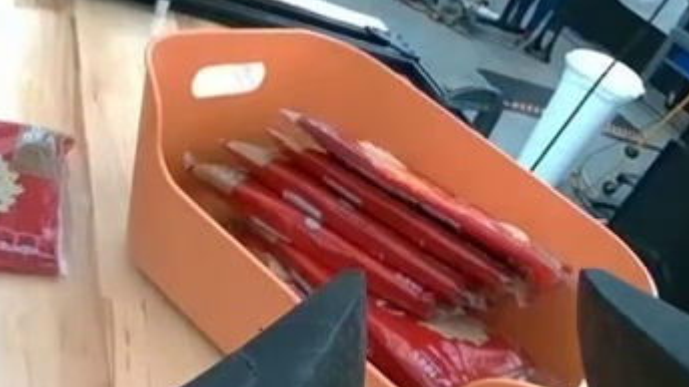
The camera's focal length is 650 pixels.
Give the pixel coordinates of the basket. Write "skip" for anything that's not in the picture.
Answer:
<183, 199>
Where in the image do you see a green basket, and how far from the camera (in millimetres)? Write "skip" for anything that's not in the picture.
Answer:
skip
